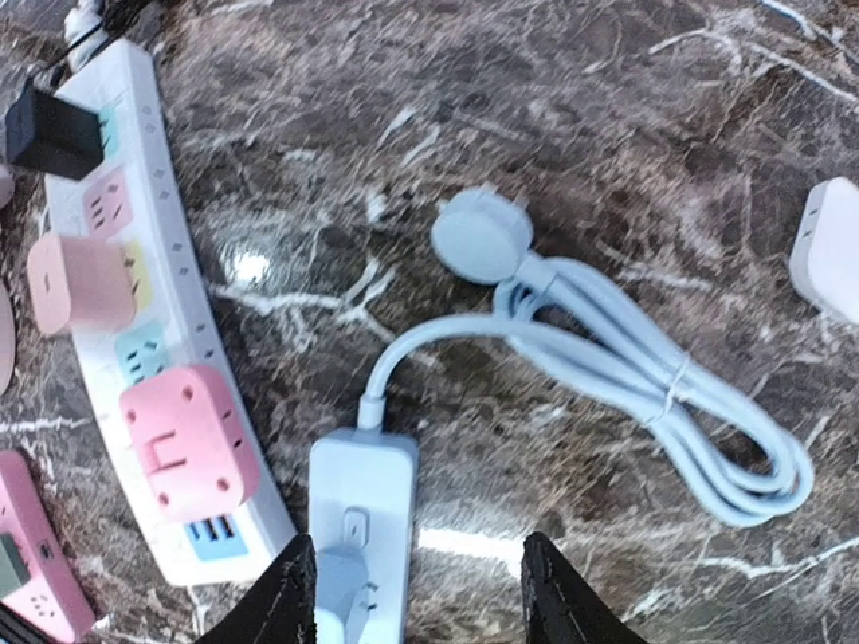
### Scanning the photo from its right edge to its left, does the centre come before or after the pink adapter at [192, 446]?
before

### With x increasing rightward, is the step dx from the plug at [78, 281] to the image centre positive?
yes

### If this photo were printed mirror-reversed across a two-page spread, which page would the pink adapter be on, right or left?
right

